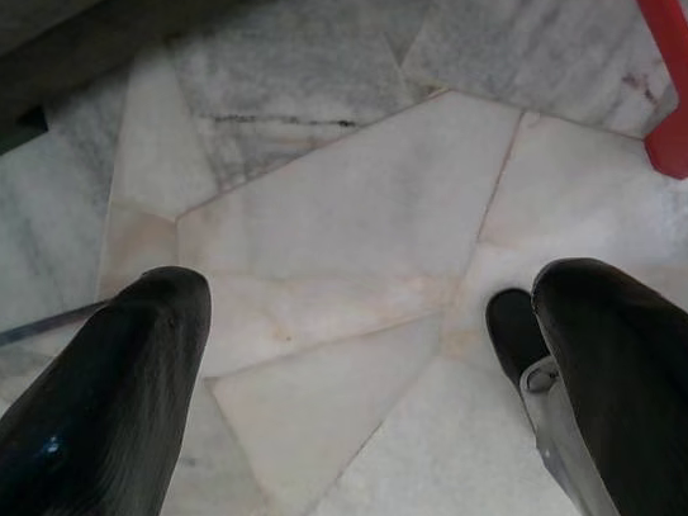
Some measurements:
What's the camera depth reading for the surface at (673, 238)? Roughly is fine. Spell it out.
Twenty-three inches.
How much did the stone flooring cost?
Can't tell from a photo.
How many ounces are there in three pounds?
48 ounces
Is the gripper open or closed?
The gripper is open, with its two fingers spread apart.
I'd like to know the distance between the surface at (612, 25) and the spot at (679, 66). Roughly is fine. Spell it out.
Six inches.
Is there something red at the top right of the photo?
Yes, part of a red object is visible there.
